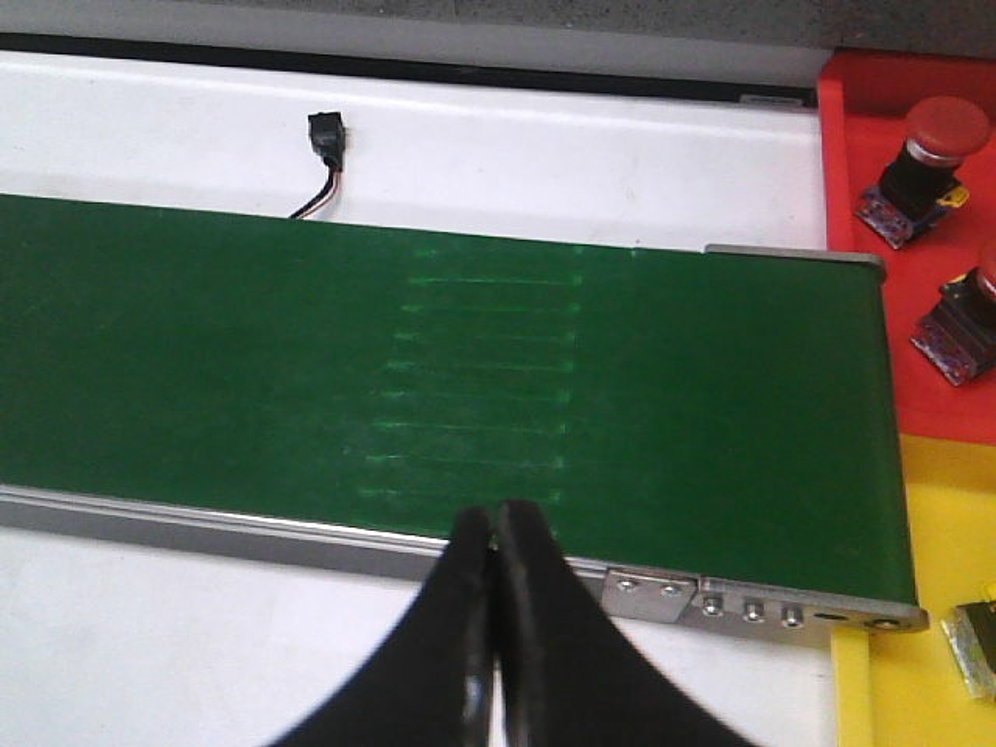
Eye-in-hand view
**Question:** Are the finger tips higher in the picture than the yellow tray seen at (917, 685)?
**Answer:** Yes.

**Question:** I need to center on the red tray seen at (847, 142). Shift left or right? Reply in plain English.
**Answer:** In the photo, the red tray seen at (847, 142) is found to the right of the gripper.

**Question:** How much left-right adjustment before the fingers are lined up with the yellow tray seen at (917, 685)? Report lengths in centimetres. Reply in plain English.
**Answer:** I need to move sideways to line up with the yellow tray seen at (917, 685), and the move is 17.1 cm right.

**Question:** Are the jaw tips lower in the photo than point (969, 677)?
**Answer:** No.

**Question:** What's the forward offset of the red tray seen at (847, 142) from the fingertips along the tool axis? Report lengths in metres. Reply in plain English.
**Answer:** The fingertips would come level with the red tray seen at (847, 142) after a forward move of 0.383 m.

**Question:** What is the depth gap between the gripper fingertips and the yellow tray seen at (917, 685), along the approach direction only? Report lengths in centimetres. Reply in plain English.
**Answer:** Counting only the direction the gripper points, the yellow tray seen at (917, 685) is ahead of the jaw tips by 15.4 cm.

